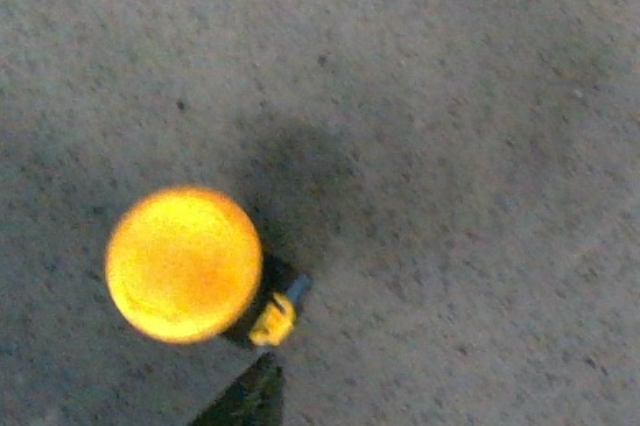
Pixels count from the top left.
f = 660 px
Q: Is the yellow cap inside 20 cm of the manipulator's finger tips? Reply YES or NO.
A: YES.
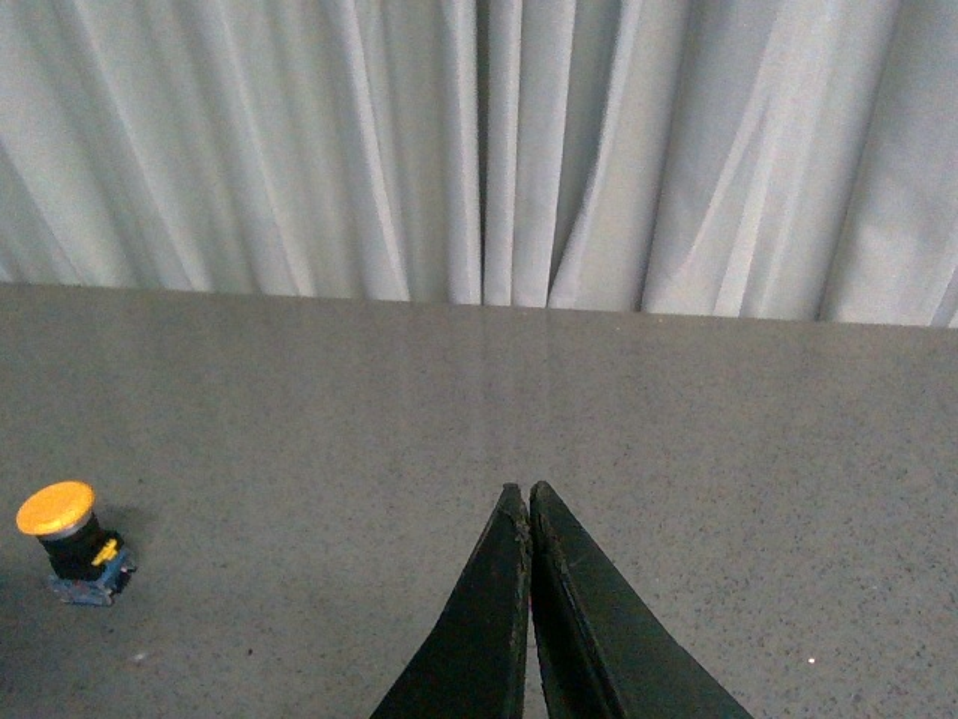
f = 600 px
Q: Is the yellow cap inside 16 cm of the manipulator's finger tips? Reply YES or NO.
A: NO.
